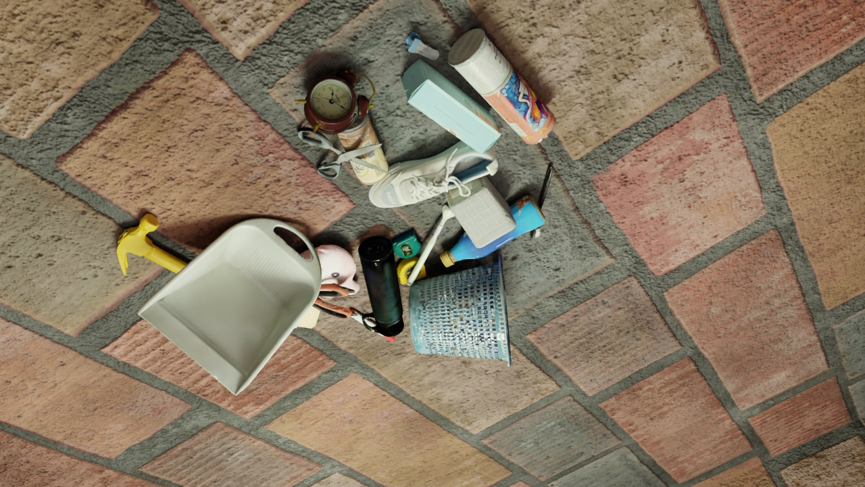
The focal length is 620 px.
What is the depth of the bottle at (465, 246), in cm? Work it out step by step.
Opposite edges: (441, 261), (538, 208)
Actual size across the line of sight ≈ 21.9 cm
Apparent size = √((538 - 441)² + (261 - 208)²) = 111 px
Distance = focal length · actual size / apparent size = 620 · 21.9 / 111 = 122.3 cm
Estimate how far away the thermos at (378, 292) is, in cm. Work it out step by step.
Opposite edges: (373, 236), (390, 337)
Actual size across the line of sight ≈ 20.9 cm
Apparent size = √((390 - 373)² + (337 - 236)²) = 102 px
Distance = focal length · actual size / apparent size = 620 · 20.9 / 102 = 127.0 cm
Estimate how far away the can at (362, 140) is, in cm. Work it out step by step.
Opposite edges: (354, 124), (379, 181)
Actual size across the line of sight ≈ 10.4 cm
Apparent size = √((379 - 354)² + (181 - 124)²) = 62 px
Distance = focal length · actual size / apparent size = 620 · 10.4 / 62 = 104.0 cm
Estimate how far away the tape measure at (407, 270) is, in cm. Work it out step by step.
Opposite edges: (397, 275), (424, 265)
Actual size across the line of sight ≈ 5.9 cm
Apparent size = √((424 - 397)² + (275 - 265)²) = 29 px
Distance = focal length · actual size / apparent size = 620 · 5.9 / 29 = 126.1 cm
